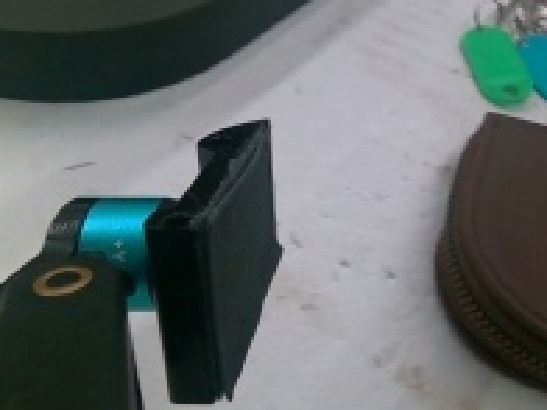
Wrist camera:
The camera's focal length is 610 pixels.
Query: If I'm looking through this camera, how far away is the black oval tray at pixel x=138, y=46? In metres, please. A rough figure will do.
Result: 0.21 m
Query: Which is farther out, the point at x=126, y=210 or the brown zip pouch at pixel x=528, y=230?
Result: the brown zip pouch at pixel x=528, y=230
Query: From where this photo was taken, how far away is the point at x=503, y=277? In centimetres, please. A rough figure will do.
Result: 15 cm
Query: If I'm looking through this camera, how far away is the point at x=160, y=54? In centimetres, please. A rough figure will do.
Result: 22 cm
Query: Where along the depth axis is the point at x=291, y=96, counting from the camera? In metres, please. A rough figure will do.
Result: 0.23 m
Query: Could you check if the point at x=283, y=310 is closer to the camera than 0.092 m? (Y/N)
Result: N
